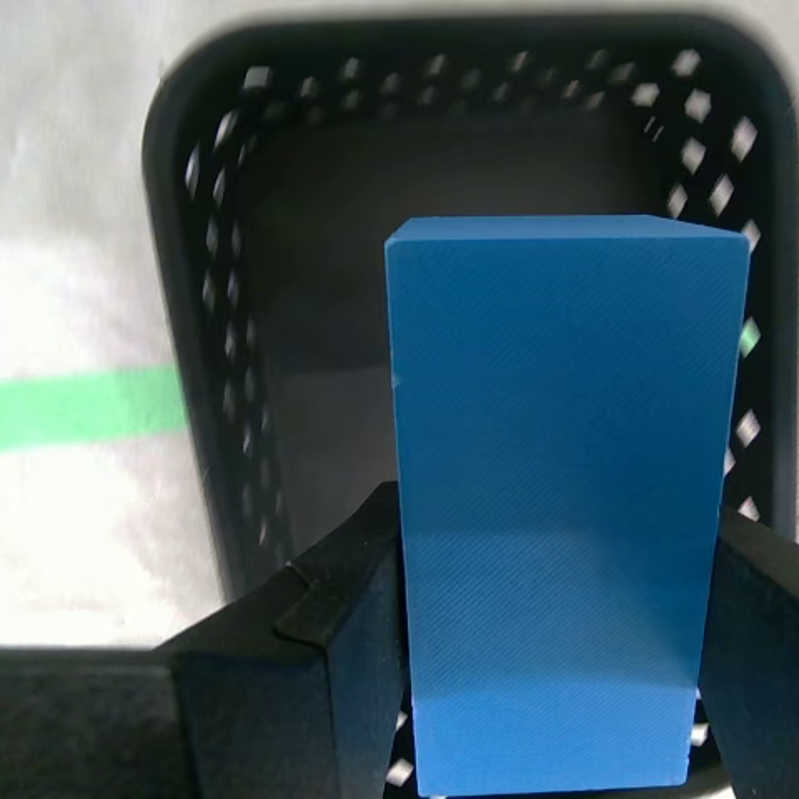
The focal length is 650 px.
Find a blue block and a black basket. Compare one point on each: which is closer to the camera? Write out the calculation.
Blue block: pixel (566, 345), depth ≈ 7.3 cm
Black basket: pixel (300, 137), depth ≈ 17.4 cm
Compare the depths: 7.3 < 17.4
Answer: blue block
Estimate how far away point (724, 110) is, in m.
0.155
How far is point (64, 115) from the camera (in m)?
0.164
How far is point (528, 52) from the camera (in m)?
0.141
